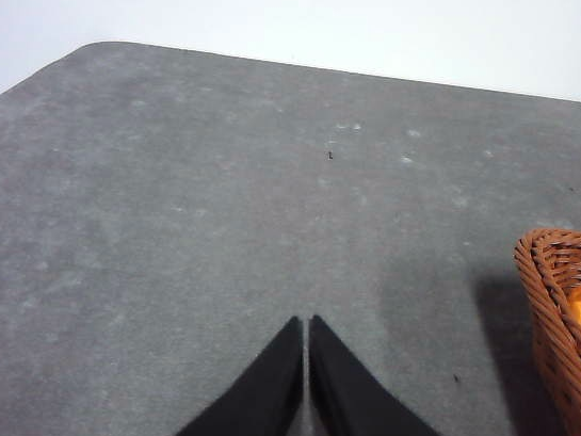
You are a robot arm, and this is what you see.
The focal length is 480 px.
> Is the distance from the camera to the point at <124, 257> smaller than the distance from the camera to the point at <538, 63>? Yes or no?
yes
> For this photo, is the brown wicker basket located at <576, 361> or the point at <4, 203> closer to the camera?
brown wicker basket located at <576, 361>
> How far is the point at <326, 338> from me, looking through this camera? Report lengths in meters. Digits only.
0.113
> Would you say the point at <78, 142> lies more than 0.3 metres from where the camera is? Yes or no?
yes
> Given the point at <406, 324> and the point at <232, 240>, return the one farther from the camera.
point at <232, 240>
